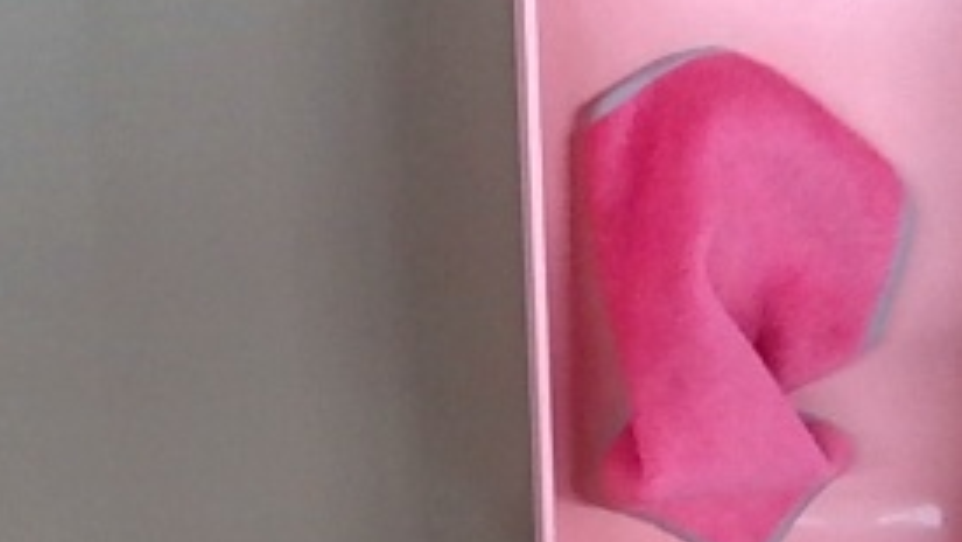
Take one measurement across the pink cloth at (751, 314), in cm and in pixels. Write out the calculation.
True size ~ 12.4 cm
Endpoints: (599, 314), (883, 314)
Size in pixels = 883 - 599 = 284 px
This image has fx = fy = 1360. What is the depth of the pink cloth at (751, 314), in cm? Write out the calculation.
Distance from the camera = focal length * true size / size in pixels = 1360 * 12.4 / 284 = 59.4 cm
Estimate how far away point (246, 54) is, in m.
0.563
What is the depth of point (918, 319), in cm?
59.0
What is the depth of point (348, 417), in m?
0.604
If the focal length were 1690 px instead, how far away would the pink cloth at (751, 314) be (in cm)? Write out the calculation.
Distance from the camera = focal length * true size / size in pixels = 1690 * 12.4 / 284 = 73.8 cm
